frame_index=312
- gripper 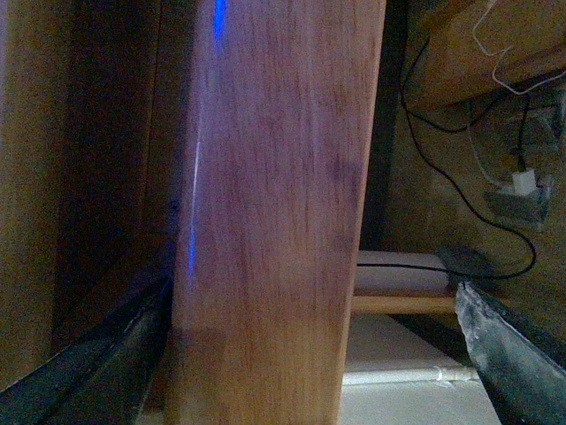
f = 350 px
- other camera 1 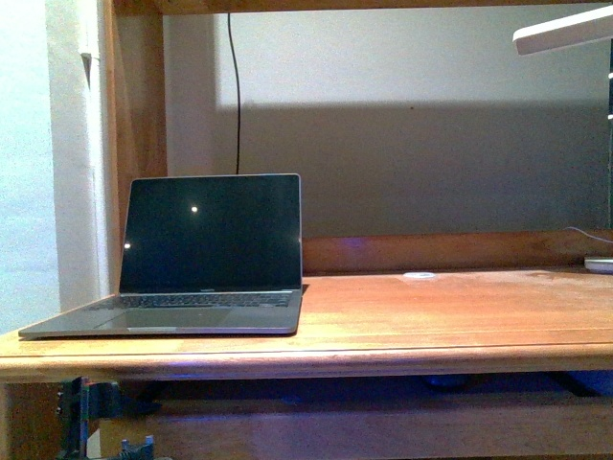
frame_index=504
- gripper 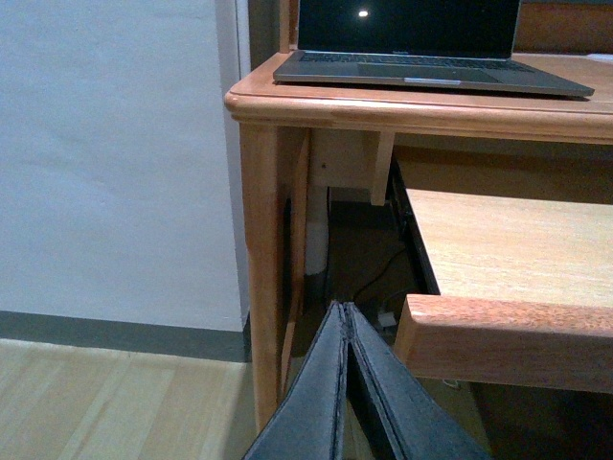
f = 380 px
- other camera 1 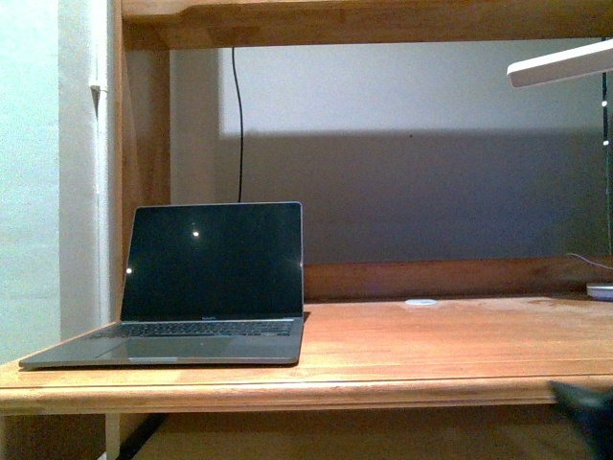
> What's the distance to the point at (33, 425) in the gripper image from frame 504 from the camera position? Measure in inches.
Its depth is about 32.1 in.
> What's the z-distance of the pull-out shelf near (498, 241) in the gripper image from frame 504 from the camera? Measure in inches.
About 11.4 in.
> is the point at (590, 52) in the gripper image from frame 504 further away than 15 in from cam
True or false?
True.
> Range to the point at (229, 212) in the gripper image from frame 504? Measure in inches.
Approximately 29.3 in.
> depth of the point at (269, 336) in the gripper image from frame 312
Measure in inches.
Close to 3.3 in.
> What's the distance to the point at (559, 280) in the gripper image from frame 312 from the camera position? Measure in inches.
Maybe 24.8 in.
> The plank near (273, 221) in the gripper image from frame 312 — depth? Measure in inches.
It's about 3.2 in away.
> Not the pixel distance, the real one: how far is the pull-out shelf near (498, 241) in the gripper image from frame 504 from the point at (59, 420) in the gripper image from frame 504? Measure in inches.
About 37.6 in apart.
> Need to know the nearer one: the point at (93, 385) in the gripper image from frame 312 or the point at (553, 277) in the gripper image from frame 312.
It's the point at (93, 385) in the gripper image from frame 312.
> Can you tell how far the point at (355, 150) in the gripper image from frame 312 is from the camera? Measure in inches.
It's about 3.3 in away.
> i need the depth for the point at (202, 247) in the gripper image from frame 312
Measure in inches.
Close to 3.1 in.
